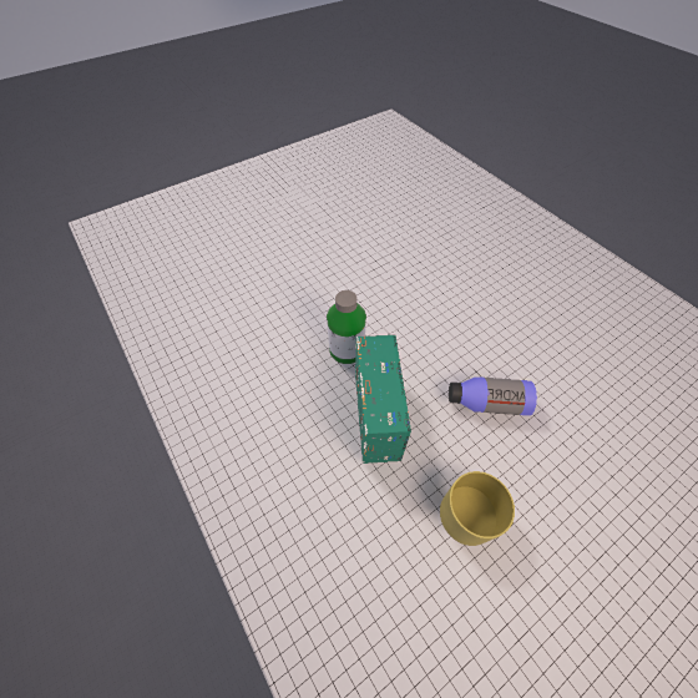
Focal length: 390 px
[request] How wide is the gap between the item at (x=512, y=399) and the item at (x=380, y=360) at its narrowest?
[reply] 78 millimeters
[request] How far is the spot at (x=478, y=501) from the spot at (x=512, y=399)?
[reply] 142 millimeters
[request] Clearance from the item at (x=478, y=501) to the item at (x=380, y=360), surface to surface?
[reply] 68 millimeters
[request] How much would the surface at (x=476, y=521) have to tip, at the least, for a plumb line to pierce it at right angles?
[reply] 0 deg
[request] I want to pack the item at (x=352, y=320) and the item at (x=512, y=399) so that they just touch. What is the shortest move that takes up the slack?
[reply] 139 millimeters
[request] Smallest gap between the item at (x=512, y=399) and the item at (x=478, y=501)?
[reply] 100 millimeters
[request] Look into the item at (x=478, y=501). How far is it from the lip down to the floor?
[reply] 57 millimeters
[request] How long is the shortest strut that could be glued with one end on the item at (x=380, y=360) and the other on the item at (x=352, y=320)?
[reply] 24 millimeters
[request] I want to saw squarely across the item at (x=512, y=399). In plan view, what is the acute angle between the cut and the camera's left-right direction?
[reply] 85 deg
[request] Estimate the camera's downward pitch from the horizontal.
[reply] 56 deg
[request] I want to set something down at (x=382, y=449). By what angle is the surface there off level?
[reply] 90 deg
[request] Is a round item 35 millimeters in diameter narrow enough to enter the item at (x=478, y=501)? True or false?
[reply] true
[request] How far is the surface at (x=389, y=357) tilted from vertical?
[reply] 90 deg
